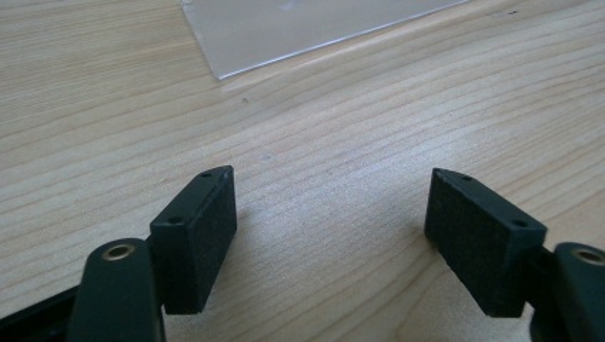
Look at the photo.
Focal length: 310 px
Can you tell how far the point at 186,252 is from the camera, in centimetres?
6.9 centimetres

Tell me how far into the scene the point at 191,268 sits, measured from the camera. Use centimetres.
6.9 centimetres

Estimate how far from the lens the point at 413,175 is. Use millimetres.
156 millimetres

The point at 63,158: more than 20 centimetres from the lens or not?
nope

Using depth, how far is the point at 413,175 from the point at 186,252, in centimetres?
12.0 centimetres

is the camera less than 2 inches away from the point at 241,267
nope

